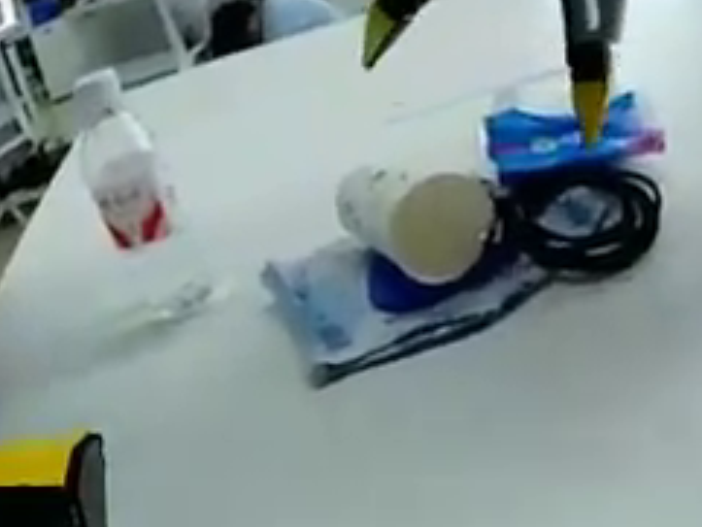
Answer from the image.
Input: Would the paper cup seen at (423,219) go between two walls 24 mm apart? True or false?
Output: False
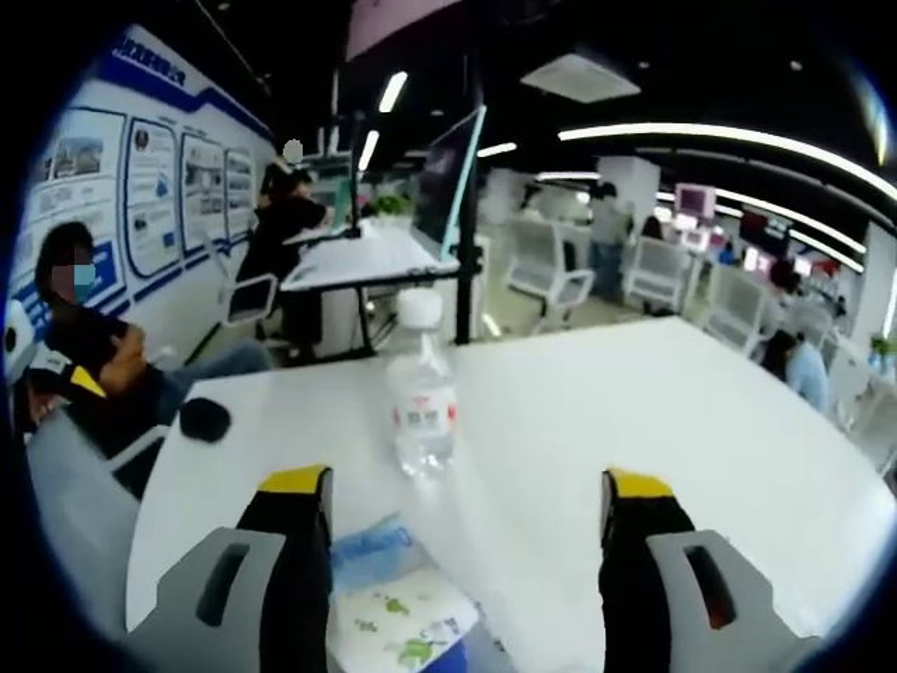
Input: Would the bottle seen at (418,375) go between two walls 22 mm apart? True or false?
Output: False
